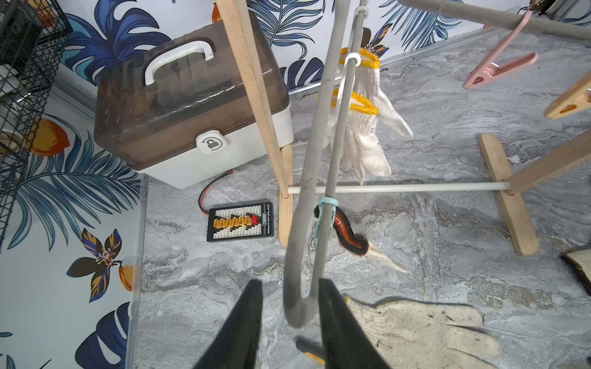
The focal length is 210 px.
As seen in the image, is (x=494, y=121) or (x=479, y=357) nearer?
(x=479, y=357)

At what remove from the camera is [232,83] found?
32.5 centimetres

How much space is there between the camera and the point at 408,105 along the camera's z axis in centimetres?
50.2

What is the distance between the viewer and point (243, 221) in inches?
17.23

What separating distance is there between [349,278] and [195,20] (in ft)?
1.808

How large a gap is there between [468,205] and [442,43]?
0.429 metres

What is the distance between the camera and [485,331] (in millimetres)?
324

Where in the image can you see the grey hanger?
(307, 159)

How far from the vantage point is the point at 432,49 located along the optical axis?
0.560 metres

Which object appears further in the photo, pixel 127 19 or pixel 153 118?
pixel 127 19

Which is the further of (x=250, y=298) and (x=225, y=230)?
(x=225, y=230)

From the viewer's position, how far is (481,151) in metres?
0.433

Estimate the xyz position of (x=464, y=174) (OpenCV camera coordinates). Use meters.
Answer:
(0.354, 0.000, 0.420)

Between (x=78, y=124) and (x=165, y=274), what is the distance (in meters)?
0.364

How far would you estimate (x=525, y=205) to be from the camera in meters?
0.375

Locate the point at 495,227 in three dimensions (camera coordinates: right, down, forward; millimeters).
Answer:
(374, 91, 377)

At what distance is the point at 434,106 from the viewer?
490 mm

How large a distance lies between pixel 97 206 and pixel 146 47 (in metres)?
0.333
